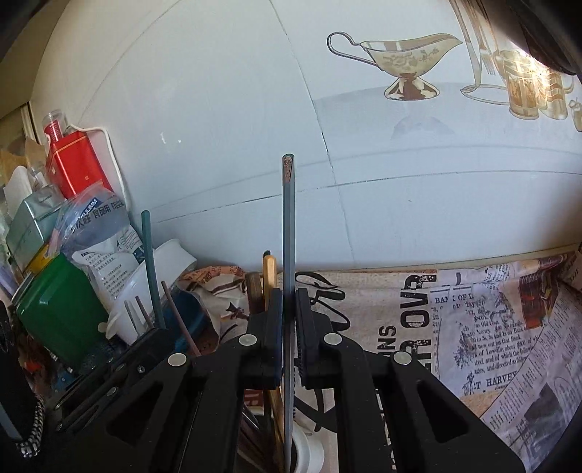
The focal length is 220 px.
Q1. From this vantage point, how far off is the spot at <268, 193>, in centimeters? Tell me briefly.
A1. Depth: 27.0 cm.

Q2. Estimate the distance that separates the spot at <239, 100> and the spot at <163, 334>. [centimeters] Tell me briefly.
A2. Around 22.9 cm, point to point.

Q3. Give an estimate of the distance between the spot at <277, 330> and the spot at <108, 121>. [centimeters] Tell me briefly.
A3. Roughly 42.3 cm in a straight line.

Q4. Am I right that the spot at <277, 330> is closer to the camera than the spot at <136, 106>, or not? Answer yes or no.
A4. Yes

